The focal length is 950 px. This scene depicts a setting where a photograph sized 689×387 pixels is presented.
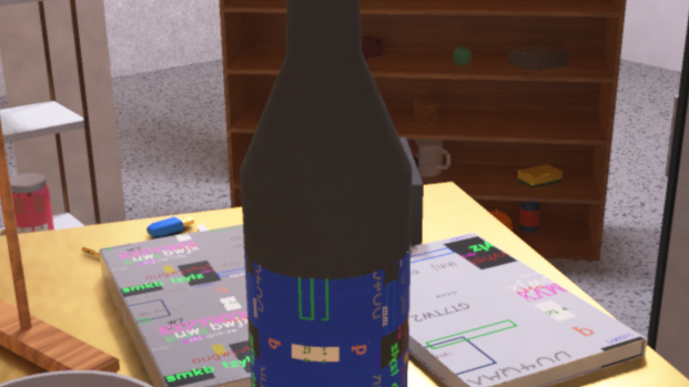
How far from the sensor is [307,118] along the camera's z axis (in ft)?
1.278

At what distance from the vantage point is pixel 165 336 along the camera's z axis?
0.610 m

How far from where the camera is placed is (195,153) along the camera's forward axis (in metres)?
2.942

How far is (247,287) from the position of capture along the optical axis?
0.431m

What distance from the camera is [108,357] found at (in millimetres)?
607

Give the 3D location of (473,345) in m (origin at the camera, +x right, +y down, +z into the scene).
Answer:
(0.083, 0.098, 0.616)

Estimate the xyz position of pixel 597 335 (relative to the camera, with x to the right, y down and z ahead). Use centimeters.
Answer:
(16.5, 9.3, 62.8)

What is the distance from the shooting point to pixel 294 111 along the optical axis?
15.43 inches

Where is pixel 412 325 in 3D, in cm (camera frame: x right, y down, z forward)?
(4.5, 8.9, 64.2)

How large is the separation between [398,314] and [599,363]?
24.0 centimetres

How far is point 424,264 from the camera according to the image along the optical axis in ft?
2.396

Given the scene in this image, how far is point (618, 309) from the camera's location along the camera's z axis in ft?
6.486

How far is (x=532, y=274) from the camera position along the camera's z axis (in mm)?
713
